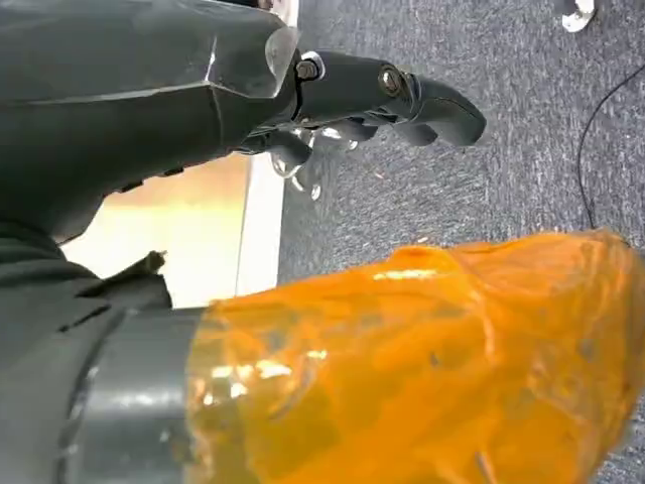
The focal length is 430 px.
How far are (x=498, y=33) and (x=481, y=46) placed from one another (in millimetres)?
32

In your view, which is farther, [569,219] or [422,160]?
[422,160]

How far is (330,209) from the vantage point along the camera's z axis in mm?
913

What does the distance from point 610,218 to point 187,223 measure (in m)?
0.802

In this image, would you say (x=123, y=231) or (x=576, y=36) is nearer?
(x=576, y=36)

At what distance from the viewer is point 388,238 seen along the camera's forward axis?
0.739 metres

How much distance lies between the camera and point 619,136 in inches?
17.60

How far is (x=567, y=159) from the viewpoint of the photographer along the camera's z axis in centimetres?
49.3

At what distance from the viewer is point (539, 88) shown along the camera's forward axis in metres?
0.533

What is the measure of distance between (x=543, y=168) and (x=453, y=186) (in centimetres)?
14.4

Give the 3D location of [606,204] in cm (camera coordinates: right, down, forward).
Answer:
(31.7, -4.2, 45.4)

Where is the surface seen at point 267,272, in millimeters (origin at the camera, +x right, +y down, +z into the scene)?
(-127, 73, 1037)

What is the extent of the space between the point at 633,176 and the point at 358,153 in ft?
1.678

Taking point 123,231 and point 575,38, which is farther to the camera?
point 123,231

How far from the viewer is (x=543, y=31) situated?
535mm

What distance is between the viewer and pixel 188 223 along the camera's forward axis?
0.970 metres

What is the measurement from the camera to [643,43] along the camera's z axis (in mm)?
432

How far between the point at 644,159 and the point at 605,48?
0.143 m

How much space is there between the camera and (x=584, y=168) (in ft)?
1.569

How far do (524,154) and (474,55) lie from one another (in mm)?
193

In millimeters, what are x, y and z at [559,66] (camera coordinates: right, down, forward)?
(297, -220, 512)
